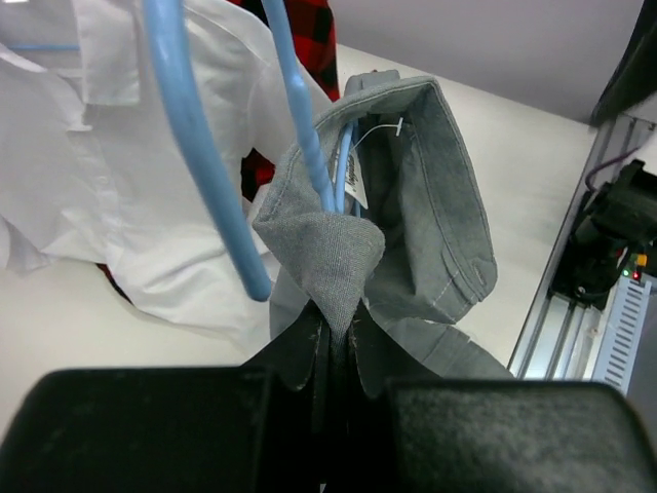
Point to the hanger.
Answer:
[195,154]

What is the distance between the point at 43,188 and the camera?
490 mm

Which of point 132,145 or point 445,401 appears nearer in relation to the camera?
point 445,401

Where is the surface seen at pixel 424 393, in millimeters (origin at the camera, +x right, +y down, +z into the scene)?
(8, 12, 33)

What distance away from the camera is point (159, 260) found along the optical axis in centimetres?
52.2

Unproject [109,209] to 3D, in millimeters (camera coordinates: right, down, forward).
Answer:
(-287, -49, 510)

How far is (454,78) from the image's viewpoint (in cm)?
82.8

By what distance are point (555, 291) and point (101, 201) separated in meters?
0.61

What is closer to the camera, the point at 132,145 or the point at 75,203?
the point at 132,145

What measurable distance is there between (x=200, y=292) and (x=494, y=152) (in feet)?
1.72

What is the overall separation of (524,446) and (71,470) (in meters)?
0.04

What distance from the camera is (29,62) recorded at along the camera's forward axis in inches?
12.98

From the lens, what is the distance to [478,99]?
2.476ft

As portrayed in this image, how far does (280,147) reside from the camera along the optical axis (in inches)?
19.76

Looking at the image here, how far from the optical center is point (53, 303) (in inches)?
22.06

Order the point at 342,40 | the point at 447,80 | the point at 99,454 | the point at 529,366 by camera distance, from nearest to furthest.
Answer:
the point at 99,454 < the point at 529,366 < the point at 447,80 < the point at 342,40

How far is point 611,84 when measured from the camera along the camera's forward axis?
226mm

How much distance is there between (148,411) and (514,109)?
2.728ft
